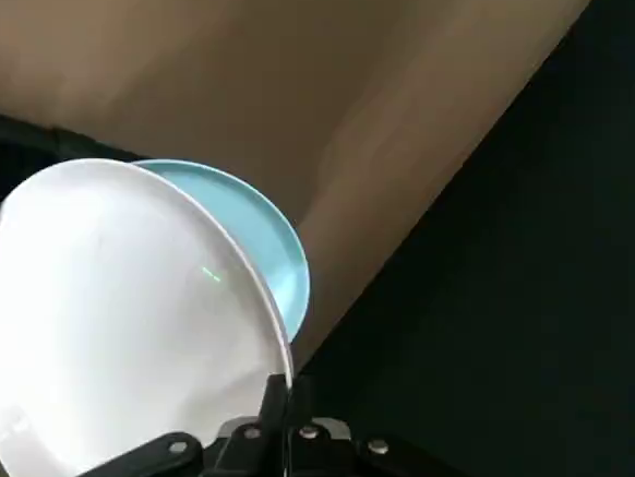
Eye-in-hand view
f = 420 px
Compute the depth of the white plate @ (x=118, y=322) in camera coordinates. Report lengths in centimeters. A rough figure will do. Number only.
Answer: 19
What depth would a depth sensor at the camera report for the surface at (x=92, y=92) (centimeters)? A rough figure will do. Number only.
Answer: 25
